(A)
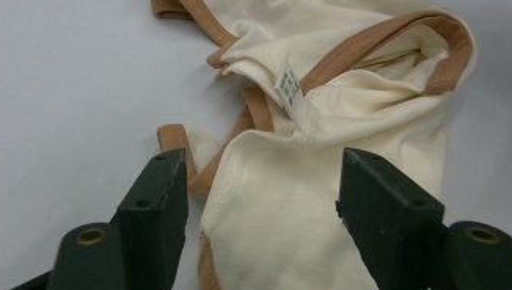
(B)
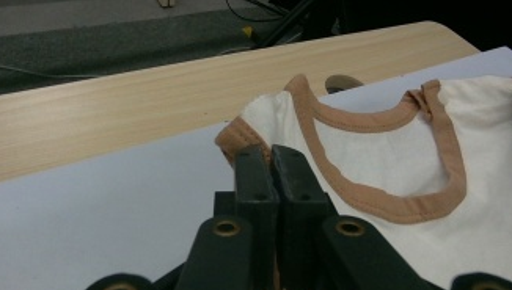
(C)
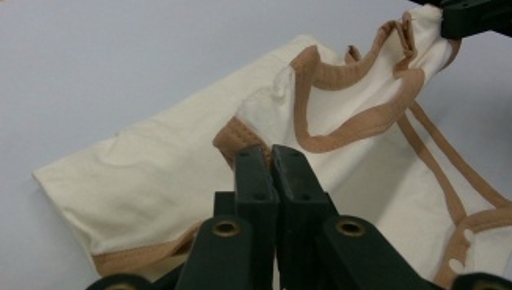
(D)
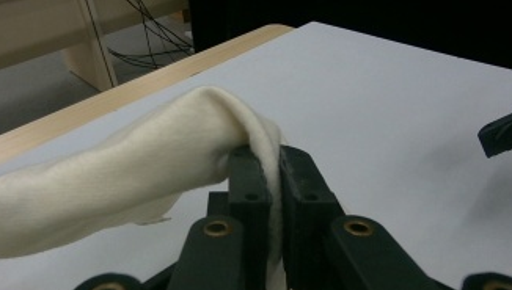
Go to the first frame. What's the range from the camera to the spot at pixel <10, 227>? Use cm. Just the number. 13.7
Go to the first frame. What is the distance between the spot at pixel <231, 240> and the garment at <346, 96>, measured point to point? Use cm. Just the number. 9.7
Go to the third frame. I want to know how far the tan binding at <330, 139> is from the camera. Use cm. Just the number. 20.1
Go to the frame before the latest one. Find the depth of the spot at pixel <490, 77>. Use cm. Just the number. 38.7
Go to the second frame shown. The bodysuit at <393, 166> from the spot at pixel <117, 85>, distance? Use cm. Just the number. 22.7
